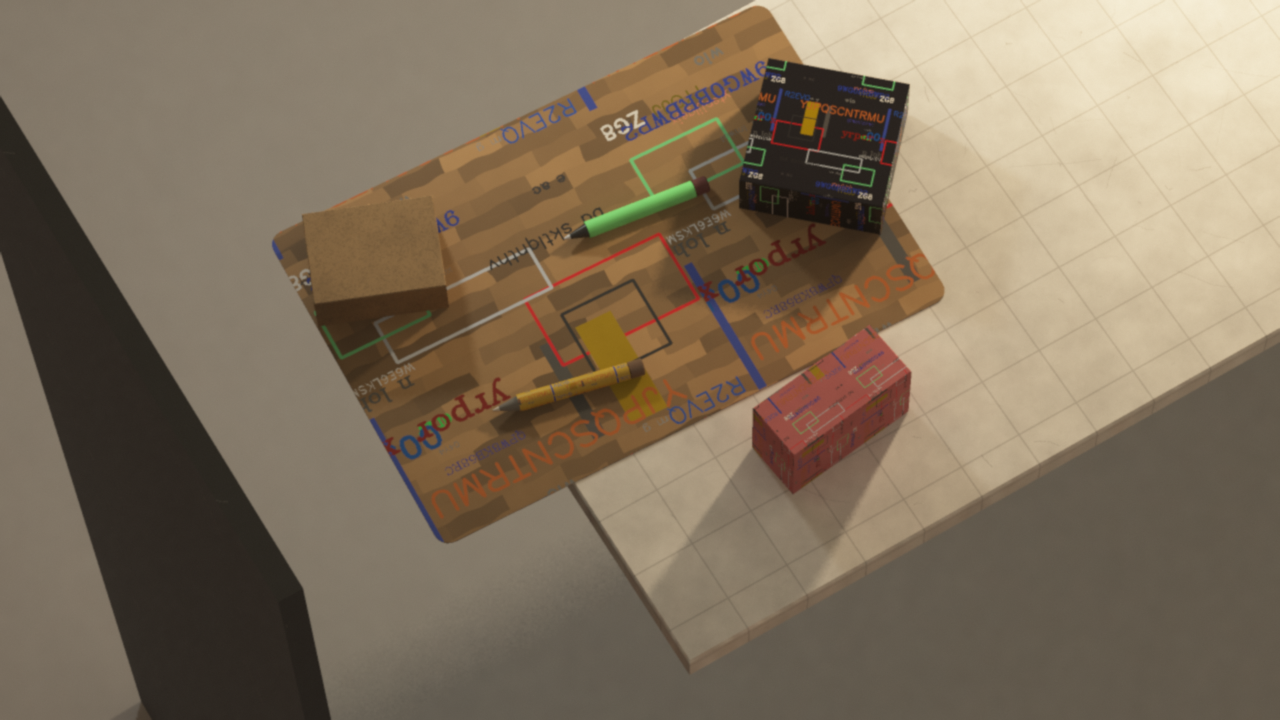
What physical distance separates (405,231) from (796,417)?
382 millimetres

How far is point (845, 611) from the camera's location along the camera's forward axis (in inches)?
183.79

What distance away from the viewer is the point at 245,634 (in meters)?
3.509

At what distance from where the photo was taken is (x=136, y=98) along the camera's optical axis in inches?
194.30

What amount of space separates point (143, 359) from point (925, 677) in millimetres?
1505

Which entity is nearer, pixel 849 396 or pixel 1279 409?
pixel 849 396

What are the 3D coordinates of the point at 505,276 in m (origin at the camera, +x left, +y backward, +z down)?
(0.115, -3.970, -0.071)

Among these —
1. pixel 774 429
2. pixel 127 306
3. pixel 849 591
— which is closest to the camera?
pixel 127 306

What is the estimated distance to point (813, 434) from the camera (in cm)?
381.6

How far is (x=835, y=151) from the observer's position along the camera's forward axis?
395.7 cm

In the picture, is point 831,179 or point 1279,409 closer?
point 831,179

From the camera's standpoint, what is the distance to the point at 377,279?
12.868 feet

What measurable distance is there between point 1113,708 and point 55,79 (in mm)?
1310

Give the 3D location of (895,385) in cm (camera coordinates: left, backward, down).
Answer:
(-21.1, -383.9, 2.1)

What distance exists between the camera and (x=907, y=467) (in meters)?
3.888

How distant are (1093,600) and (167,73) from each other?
3.734 feet

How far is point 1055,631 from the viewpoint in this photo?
4.655 metres
